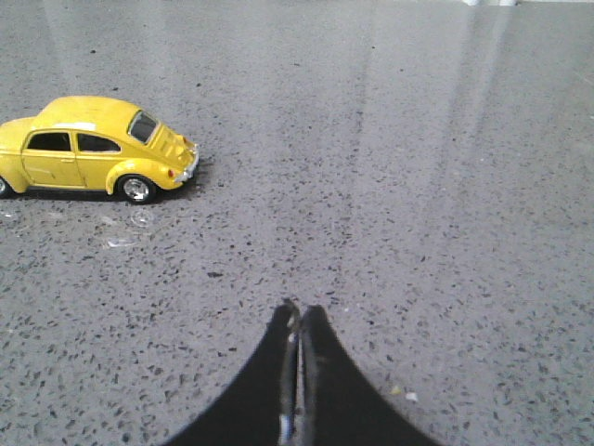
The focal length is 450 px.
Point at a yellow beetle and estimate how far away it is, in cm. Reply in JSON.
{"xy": [87, 143], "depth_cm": 21.0}
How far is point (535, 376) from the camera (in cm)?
15.4
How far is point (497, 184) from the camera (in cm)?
24.8
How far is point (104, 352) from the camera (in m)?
0.157
